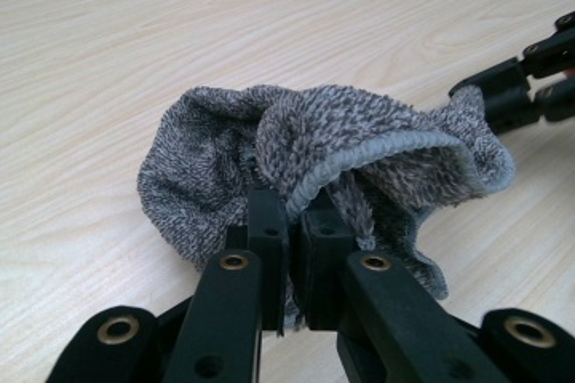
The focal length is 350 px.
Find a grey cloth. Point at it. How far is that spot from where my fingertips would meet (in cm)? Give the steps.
Where the fingertips would meet: pixel (283, 214), depth ≈ 11.4 cm
Grey cloth: pixel (401, 161), depth ≈ 10.7 cm
Forward = object depth - fingertip depth = 10.7 - 11.4 = -0.7 cm
Right of the fingertips ≈ 3.6 cm
Down from the fingertips ≈ -1.7 cm
Straight-line distance = sqrt(forward^2 + right^2 + down^2) = sqrt((-0.7)^2 + 3.6^2 + (-1.7)^2) = 4.0 cm
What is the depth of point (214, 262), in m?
0.073
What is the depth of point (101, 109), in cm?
26.3
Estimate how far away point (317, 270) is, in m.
0.078
